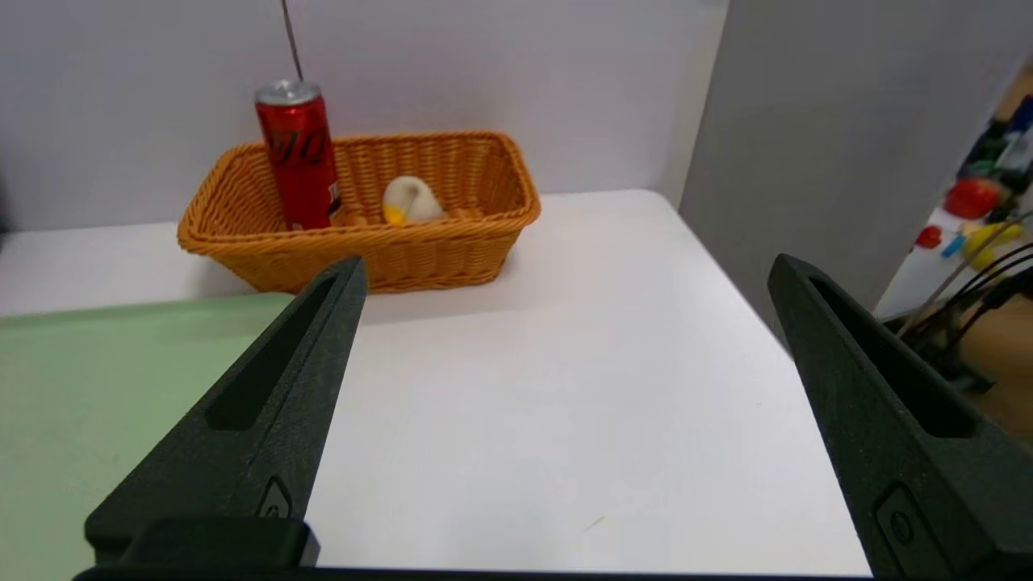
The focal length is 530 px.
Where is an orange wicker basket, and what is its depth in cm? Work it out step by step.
Pixel: (446, 252)
Opposite edges: (179, 225), (539, 206)
Span in the image = √((539 − 179)² + (225 − 206)²) = 361 px
Physical span ≈ 28.2 cm
Distance from the camera = focal length × physical span ÷ span in the image = 530 × 28.2 ÷ 361 = 41.4 cm
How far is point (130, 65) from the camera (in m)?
0.47
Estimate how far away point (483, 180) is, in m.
0.57
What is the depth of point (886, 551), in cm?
7.7
